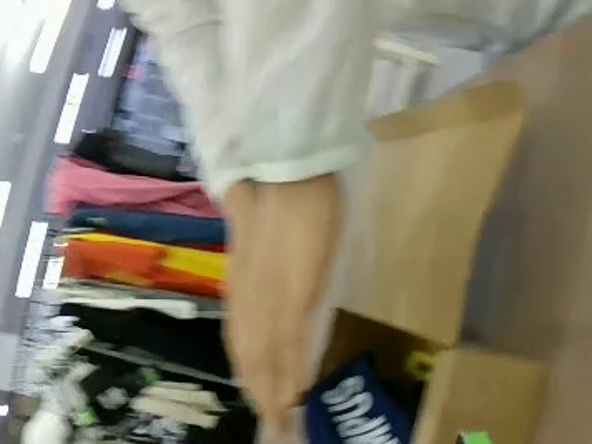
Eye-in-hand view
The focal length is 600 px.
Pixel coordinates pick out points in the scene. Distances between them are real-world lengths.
### Between pixel column 391, row 443 and pixel column 168, row 170, what's the distance?
About 183 cm.

### Between pixel column 135, row 265 and pixel column 511, row 293, what's the distance?
About 163 cm.

### Between pixel column 157, row 291 and pixel column 360, row 338, what's the distance?
About 148 cm.

### Find which of pixel column 135, row 265 and pixel column 511, row 293 lies farther from the camera.
Farther: pixel column 135, row 265

### Pixel column 157, row 291 — depth?
I'd say 200 cm.

### Tell me the distance from the viewpoint to pixel column 360, row 338.
Estimated at 63 cm.

### I want to know how far pixel column 391, row 443 is from the camera.
Close to 47 cm.

### How far away does pixel column 90, row 320 sit from the point where this was shot?
Approximately 199 cm.

